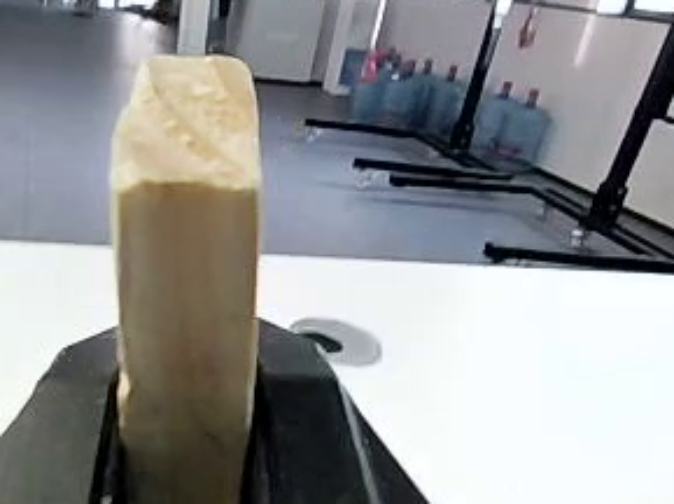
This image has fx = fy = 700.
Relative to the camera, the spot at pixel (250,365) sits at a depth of 65 mm.
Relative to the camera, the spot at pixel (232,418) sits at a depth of 66 mm.
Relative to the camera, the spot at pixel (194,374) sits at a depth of 64 mm.
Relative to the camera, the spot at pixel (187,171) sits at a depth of 60 mm.
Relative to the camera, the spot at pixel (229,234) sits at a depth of 60 mm.
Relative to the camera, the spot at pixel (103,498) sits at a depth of 60 mm.
